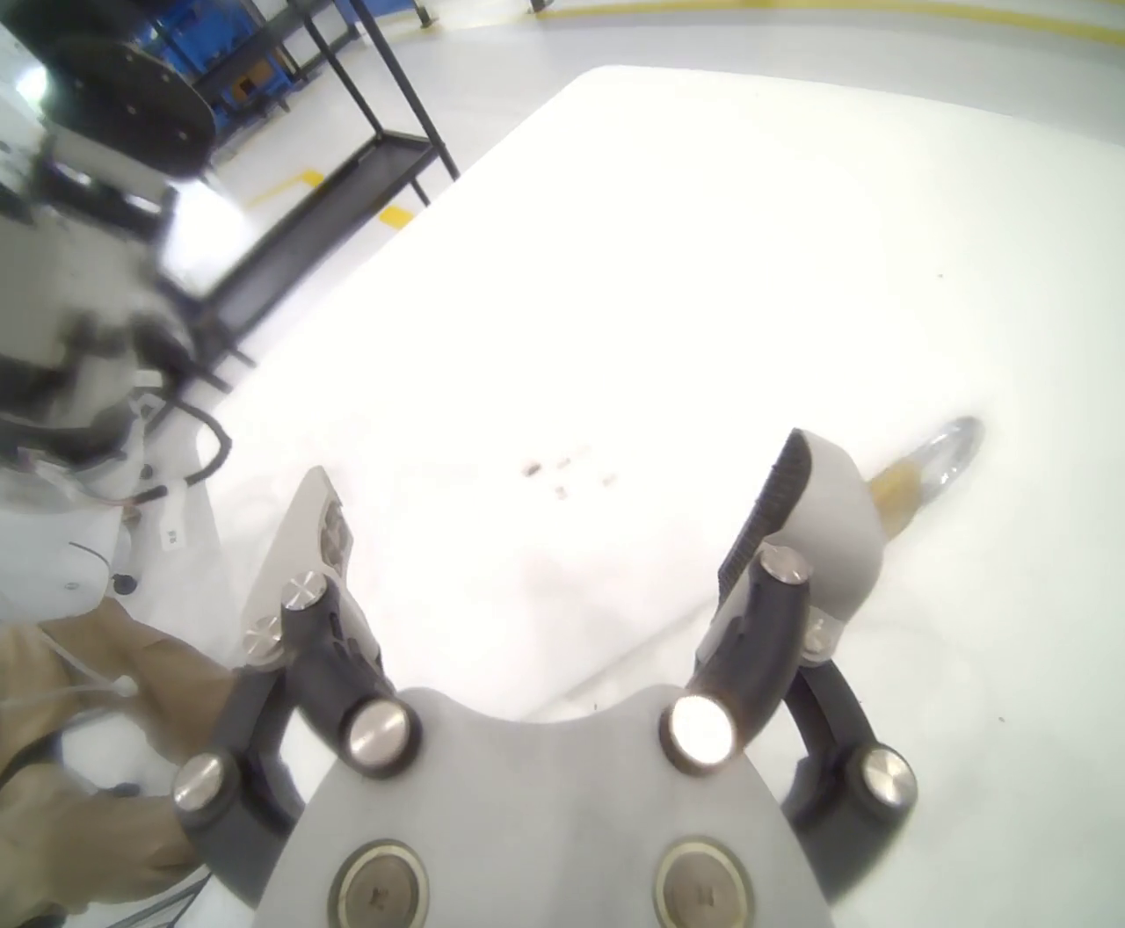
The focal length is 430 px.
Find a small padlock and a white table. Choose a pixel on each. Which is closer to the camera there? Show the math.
Small padlock: pixel (924, 475), depth ≈ 17.7 cm
White table: pixel (669, 262), depth ≈ 28.5 cm
Comparison: 17.7 < 28.5
Answer: small padlock
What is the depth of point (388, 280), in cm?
40.3
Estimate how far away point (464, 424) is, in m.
0.28
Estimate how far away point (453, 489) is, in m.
0.26
